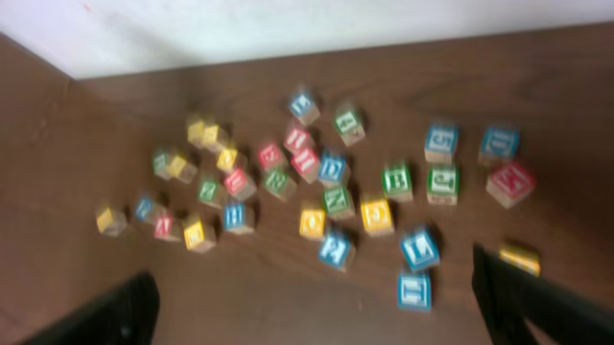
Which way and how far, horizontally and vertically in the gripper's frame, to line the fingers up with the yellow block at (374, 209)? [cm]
right: 7.7 cm, down: 11.1 cm

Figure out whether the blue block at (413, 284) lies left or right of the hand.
right

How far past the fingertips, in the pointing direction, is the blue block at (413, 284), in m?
0.157 m

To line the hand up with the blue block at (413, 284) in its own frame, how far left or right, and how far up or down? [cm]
right: 10.5 cm, down: 15.4 cm

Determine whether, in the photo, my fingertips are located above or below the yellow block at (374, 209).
below

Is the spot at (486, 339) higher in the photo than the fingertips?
no

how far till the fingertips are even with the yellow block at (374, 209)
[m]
0.226 m

